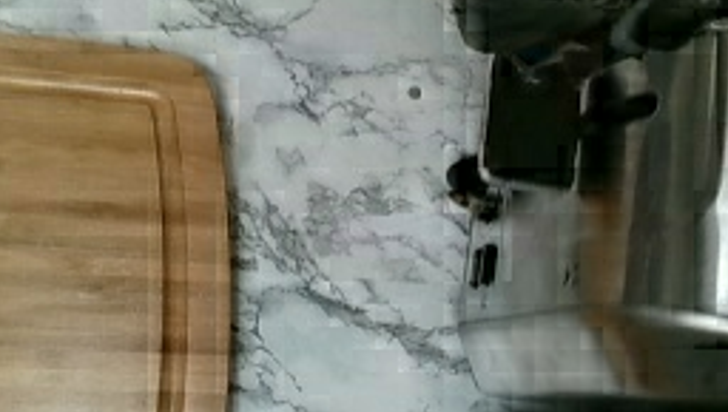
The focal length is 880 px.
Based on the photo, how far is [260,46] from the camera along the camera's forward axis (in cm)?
39.3

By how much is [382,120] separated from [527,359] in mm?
146

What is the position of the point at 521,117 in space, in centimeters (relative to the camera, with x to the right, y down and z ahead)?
(4.6, -2.6, 25.6)

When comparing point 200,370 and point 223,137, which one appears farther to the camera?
point 223,137

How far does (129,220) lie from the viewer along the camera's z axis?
0.353m

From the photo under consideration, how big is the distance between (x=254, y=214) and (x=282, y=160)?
0.088ft

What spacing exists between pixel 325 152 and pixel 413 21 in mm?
75

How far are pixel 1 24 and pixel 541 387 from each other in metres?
0.267

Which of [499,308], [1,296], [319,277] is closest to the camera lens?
[499,308]

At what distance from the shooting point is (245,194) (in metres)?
0.381

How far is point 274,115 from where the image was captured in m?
0.388

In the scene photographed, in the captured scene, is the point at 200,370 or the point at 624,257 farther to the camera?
the point at 200,370

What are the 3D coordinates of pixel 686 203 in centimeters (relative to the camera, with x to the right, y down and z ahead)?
(8.1, -0.1, 21.8)

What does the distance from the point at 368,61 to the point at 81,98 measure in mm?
124

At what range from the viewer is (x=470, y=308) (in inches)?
13.49

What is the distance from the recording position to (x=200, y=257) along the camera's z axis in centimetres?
35.5

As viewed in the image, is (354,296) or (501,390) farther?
(354,296)

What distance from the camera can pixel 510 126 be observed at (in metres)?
0.256

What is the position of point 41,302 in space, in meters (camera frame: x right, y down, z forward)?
(-0.124, 0.037, 0.343)

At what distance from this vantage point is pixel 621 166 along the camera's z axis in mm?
236

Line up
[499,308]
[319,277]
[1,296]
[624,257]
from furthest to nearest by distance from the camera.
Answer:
[319,277]
[1,296]
[499,308]
[624,257]

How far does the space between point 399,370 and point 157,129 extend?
5.64 inches

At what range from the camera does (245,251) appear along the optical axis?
0.376 metres
